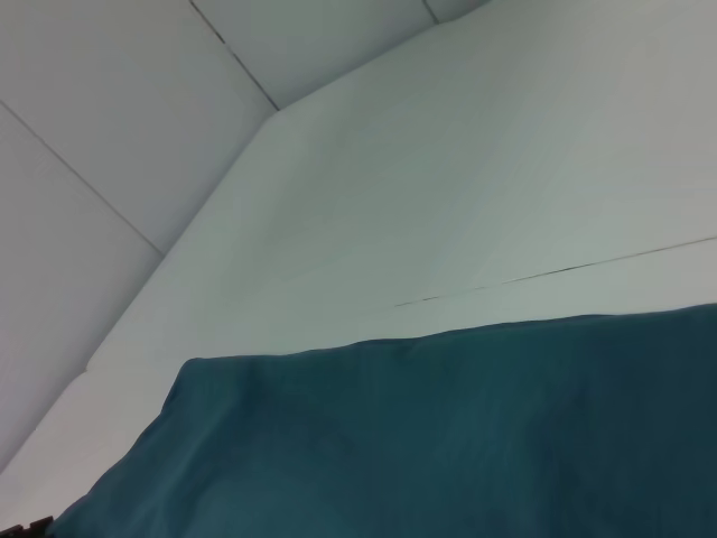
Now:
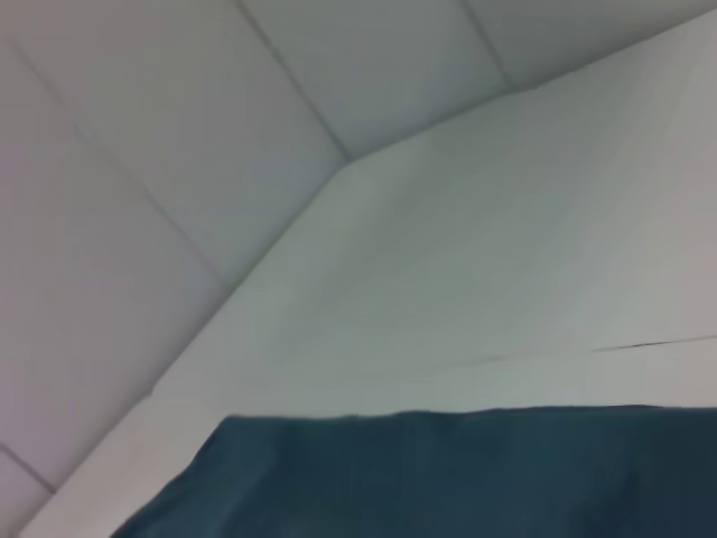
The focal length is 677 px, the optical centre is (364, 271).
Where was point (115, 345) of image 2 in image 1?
[45, 319]
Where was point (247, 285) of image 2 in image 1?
[179, 246]
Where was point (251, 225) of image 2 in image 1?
[178, 184]
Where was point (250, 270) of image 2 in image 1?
[182, 231]
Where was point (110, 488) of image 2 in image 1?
[53, 463]
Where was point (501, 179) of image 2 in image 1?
[427, 118]
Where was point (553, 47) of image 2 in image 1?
out of view
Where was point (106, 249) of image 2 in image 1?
[24, 220]
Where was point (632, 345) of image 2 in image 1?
[557, 271]
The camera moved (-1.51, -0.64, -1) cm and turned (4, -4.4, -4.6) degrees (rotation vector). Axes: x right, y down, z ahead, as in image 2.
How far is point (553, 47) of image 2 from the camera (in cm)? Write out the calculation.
Same point in image 1: out of view, so can't triangulate
Depth ~ 94.8 cm
